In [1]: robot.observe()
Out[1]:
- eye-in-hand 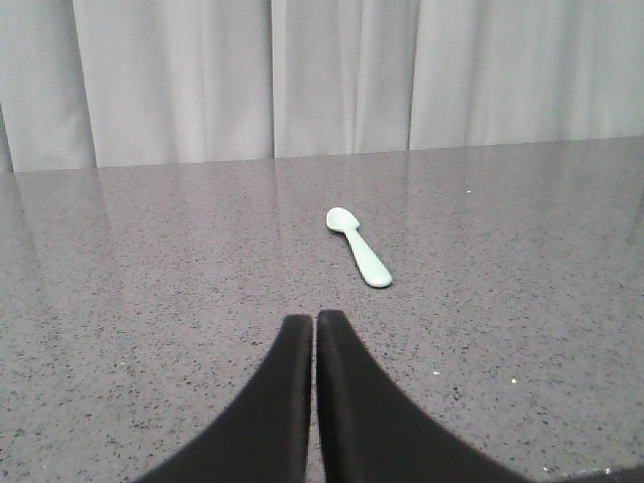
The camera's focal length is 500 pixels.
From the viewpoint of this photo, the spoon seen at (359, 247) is 17.6 inches away.
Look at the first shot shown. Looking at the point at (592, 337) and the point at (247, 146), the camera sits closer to the point at (592, 337).
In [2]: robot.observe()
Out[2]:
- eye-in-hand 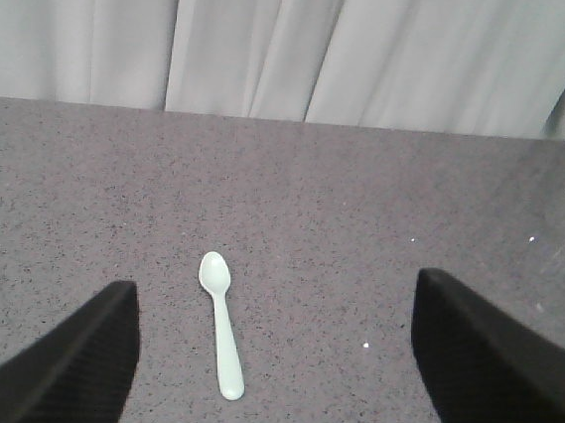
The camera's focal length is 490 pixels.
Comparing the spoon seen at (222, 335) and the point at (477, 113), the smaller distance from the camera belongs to the spoon seen at (222, 335).
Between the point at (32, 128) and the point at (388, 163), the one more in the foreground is the point at (32, 128).
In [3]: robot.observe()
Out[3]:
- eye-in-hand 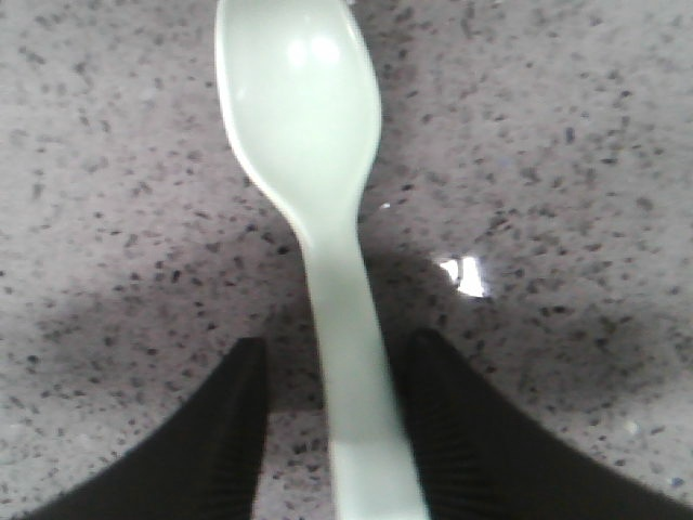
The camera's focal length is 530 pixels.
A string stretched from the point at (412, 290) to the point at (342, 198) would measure 1.1 inches.
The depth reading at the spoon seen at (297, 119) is 4.3 inches.
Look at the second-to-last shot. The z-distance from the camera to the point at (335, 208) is 25.9 inches.
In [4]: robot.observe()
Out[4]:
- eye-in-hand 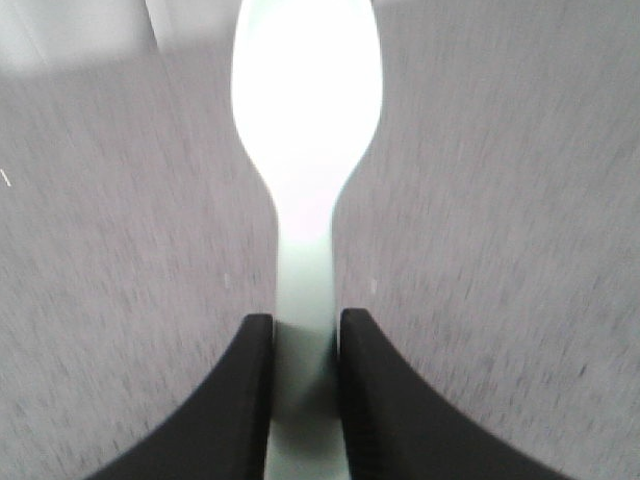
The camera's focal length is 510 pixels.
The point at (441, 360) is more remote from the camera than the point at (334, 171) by 10.1 inches.
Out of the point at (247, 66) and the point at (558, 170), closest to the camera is the point at (247, 66).
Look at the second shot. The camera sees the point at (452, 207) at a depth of 28.4 inches.
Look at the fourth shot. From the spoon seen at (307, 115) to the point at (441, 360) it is 11.5 inches.
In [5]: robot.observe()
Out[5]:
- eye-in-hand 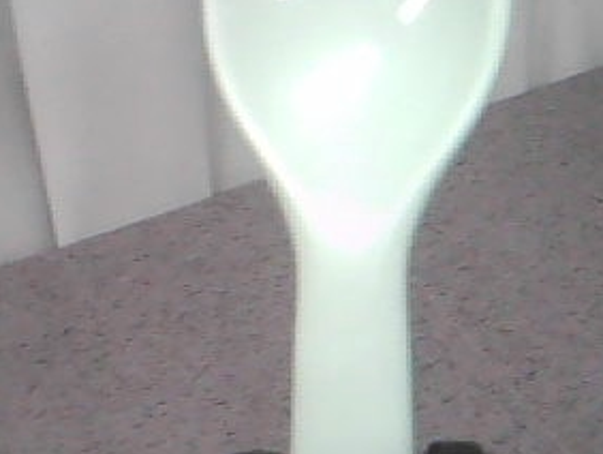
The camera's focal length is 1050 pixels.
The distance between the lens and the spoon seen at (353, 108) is 5.2 inches.
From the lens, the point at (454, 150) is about 4.9 inches away.
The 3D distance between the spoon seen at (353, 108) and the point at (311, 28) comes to 0.6 inches.
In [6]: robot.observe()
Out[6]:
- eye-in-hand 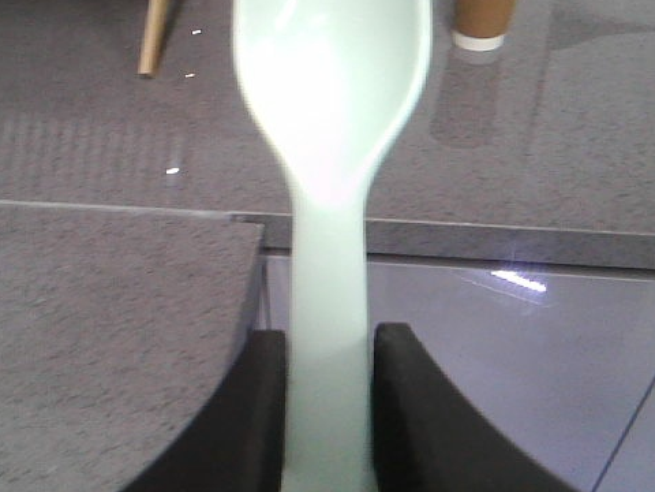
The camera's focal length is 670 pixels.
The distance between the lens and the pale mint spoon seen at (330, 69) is 5.3 inches.
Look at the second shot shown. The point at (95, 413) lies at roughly 3.7 inches from the camera.
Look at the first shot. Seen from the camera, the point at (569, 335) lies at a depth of 13.1 inches.
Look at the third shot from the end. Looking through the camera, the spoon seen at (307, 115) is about 5.3 inches away.
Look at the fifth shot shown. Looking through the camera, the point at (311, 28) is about 5.5 inches away.
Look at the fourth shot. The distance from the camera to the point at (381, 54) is 21.1 inches.
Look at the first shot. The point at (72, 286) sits 16.1 inches from the camera.
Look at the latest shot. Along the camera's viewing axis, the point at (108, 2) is 33.8 inches out.
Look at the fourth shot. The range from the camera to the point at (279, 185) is 5.0 inches.
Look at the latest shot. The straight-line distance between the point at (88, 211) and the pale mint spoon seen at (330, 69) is 19.3 inches.
